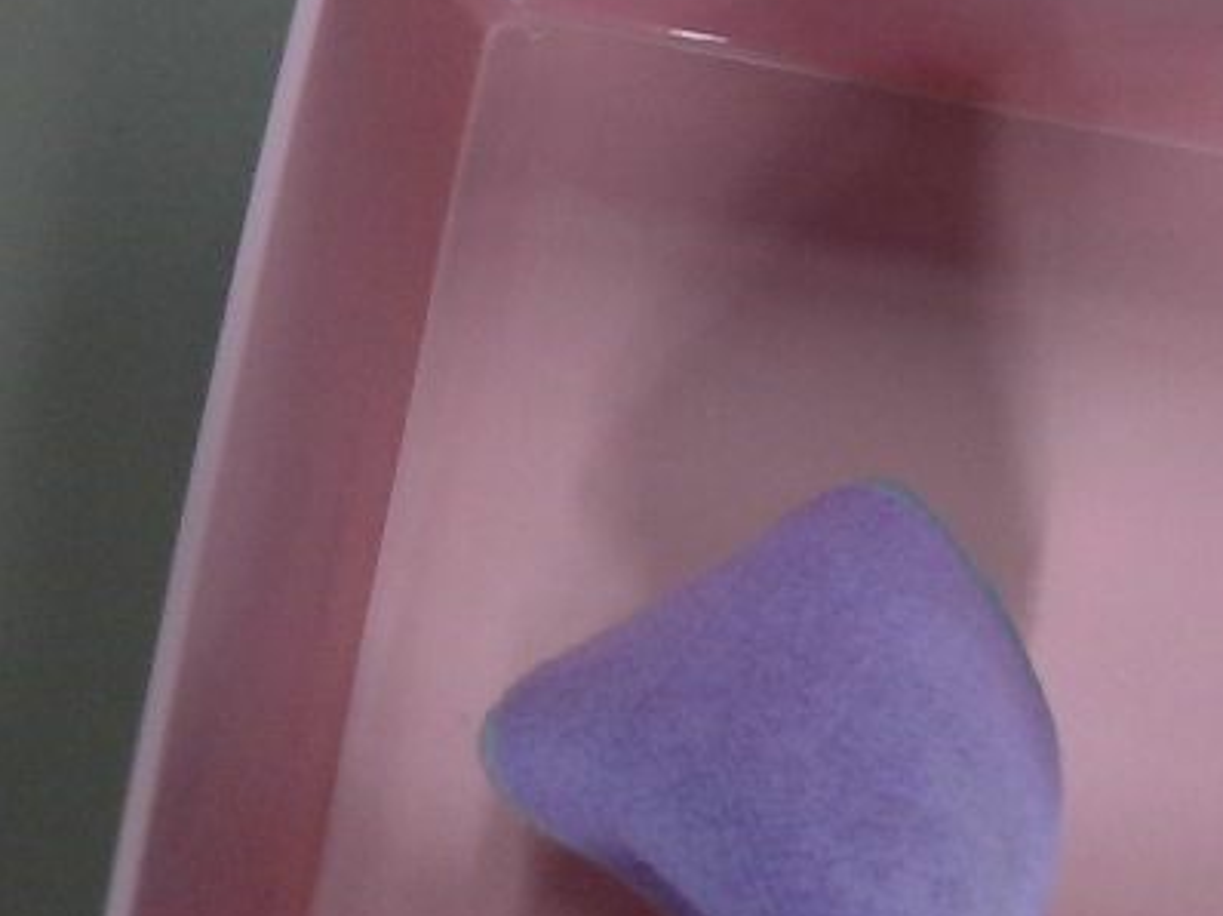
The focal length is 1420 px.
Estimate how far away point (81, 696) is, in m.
0.328
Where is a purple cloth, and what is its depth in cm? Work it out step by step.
Pixel: (803, 748)
Edge pixels: (658, 908), (1040, 691)
Apparent size = √((1040 - 658)² + (908 - 691)²) = 439 px
True size ≈ 7.5 cm
Depth = focal length · true size / apparent size = 1420 · 7.5 / 439 = 24.3 cm
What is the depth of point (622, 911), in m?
0.329
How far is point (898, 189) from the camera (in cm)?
33.7
